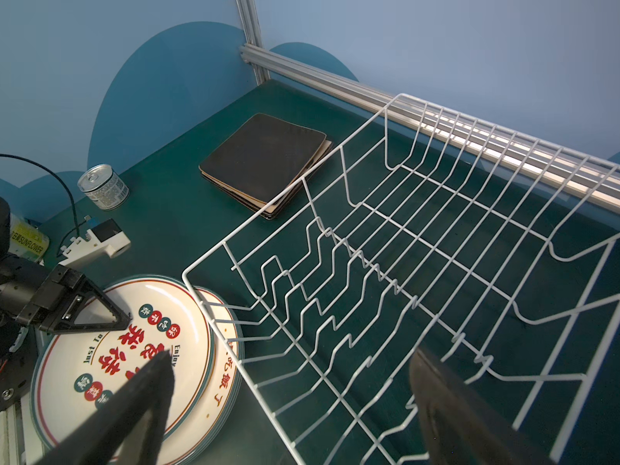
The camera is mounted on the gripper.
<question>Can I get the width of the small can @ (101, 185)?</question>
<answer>0.097 m</answer>
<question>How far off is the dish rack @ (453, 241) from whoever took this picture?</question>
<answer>0.386 m</answer>
